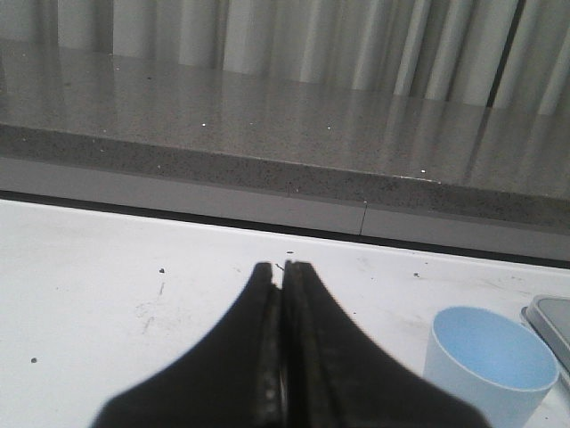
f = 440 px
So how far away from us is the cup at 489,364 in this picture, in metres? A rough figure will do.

about 0.31 metres

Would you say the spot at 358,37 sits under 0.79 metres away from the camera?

no

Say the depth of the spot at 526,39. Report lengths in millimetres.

about 1076 millimetres

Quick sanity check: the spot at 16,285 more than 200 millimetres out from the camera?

yes

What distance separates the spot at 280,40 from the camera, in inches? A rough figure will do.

about 45 inches

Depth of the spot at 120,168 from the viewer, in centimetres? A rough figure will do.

about 53 centimetres

